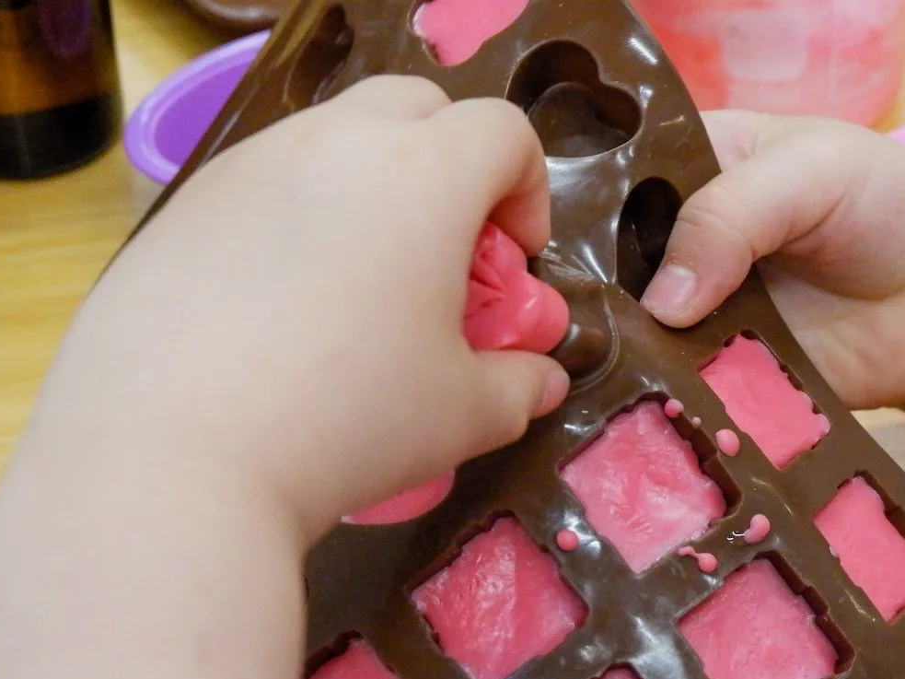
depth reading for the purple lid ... 15.4 in
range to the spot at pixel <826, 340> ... 13.3 in
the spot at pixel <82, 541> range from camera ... 8.5 in
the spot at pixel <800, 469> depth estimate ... 11.3 in
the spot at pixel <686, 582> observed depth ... 10.7 in
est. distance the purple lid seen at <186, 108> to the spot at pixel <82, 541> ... 7.8 in
